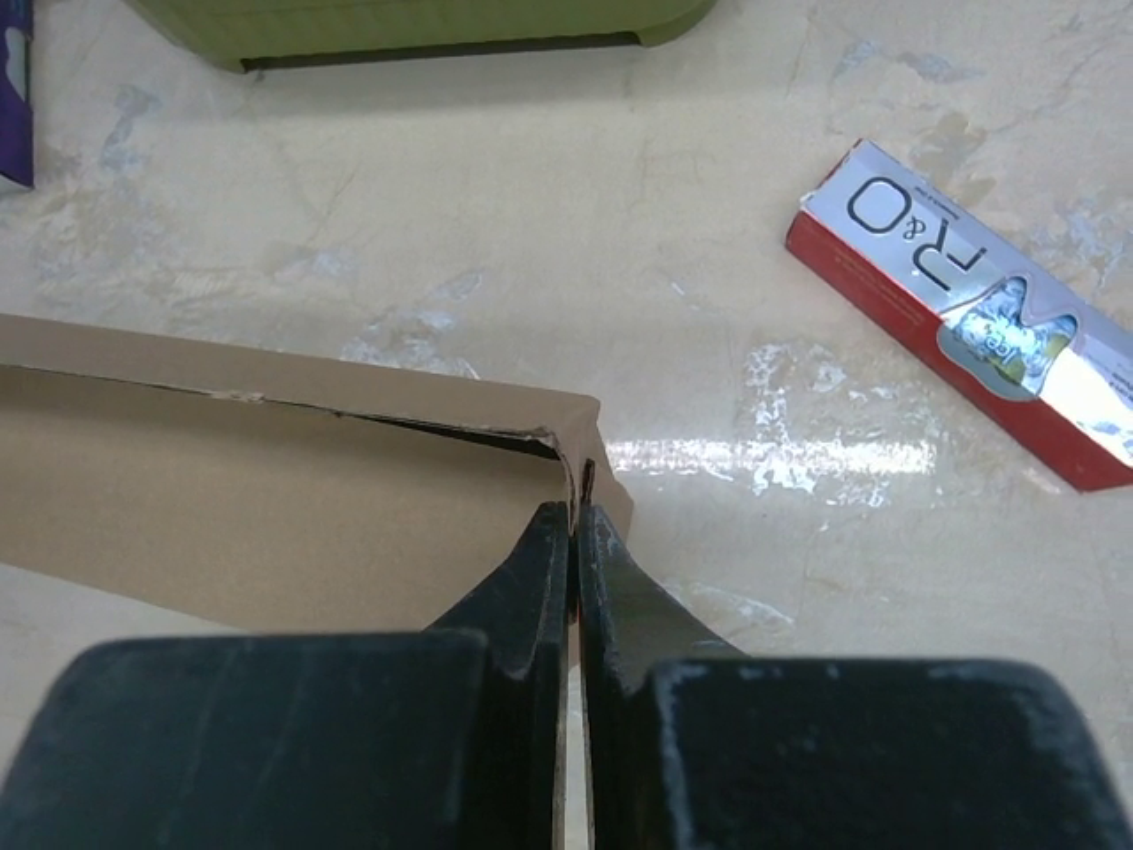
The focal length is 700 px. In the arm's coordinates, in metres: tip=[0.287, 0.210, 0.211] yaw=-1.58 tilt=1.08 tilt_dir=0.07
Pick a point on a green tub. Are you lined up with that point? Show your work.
Green tub: pixel (234, 34)
Spot straight below the gripper: (637, 551)
Offset right in the image ≈ -0.208 m
Offset up in the image ≈ 0.270 m
Image right, in the arm's axes = (cos(yaw), sin(yaw)) = (cos(-1.58), sin(-1.58)) = (-0.009, -1.000)
Image up, in the arm's axes = (-sin(yaw), cos(yaw)) = (1.000, -0.009)
Move = offset right * image right + offset up * image up = -0.208 * (-0.009, -1.000) + 0.270 * (1.000, -0.009) = (0.272, 0.206) m
Target = tip + move = (0.287, 0.210) + (0.272, 0.206) = (0.559, 0.416) m
Distance to move = sqrt(0.272^2 + 0.206^2) = 0.341 m
Lined up (within 0.02 m)? 0.341 >= 0.02, so no
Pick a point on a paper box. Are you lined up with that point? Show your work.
Paper box: pixel (1004, 332)
Spot straight below the gripper: (637, 551)
Offset right in the image ≈ 0.162 m
Offset up in the image ≈ 0.091 m
Image right, in the arm's axes = (cos(yaw), sin(yaw)) = (cos(-1.58), sin(-1.58)) = (-0.009, -1.000)
Image up, in the arm's axes = (-sin(yaw), cos(yaw)) = (1.000, -0.009)
Move = offset right * image right + offset up * image up = 0.162 * (-0.009, -1.000) + 0.091 * (1.000, -0.009) = (0.090, -0.163) m
Target = tip + move = (0.287, 0.210) + (0.090, -0.163) = (0.377, 0.047) m
Distance to move = sqrt(0.090^2 + (-0.163)^2) = 0.186 m
Lined up (within 0.02 m)? 0.186 >= 0.02, so no
